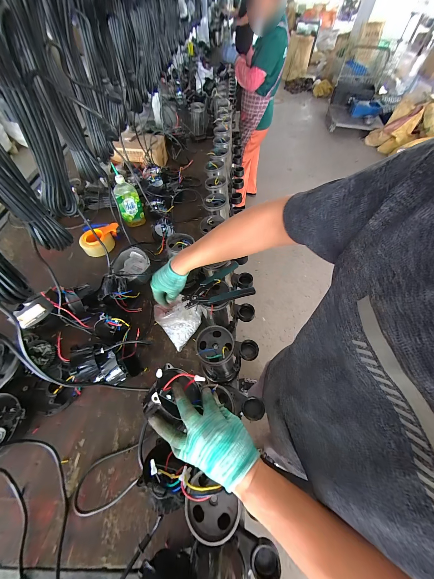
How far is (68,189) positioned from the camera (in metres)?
0.496

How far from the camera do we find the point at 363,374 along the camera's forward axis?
229 mm

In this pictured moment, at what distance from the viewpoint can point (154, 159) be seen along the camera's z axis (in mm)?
1084

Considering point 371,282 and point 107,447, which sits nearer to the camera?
point 371,282

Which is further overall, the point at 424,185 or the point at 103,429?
the point at 103,429

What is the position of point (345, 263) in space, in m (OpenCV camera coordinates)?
(0.173, -0.035, 0.277)

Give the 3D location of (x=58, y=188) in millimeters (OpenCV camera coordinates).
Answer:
(-366, -234, 476)

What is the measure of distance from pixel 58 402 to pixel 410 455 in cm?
72.0

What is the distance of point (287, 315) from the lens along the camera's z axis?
5.262 ft

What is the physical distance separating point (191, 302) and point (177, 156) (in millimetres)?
1098

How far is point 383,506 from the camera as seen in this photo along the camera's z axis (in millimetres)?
198

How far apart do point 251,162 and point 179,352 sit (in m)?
2.037

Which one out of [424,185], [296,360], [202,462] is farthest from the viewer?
[296,360]

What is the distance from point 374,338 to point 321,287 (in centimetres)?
155.8

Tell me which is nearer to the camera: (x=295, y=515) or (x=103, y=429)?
(x=295, y=515)

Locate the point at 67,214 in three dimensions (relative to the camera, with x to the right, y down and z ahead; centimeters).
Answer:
(-38.1, -19.2, 52.4)

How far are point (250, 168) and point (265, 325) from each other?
1585mm

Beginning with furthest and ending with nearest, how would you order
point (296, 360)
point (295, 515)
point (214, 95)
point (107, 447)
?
1. point (214, 95)
2. point (107, 447)
3. point (296, 360)
4. point (295, 515)

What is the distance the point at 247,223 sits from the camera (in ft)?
1.317

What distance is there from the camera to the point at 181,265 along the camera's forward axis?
1.561ft

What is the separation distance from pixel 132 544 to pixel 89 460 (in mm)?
192

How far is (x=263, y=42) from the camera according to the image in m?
1.424

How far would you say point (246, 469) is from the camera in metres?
0.309
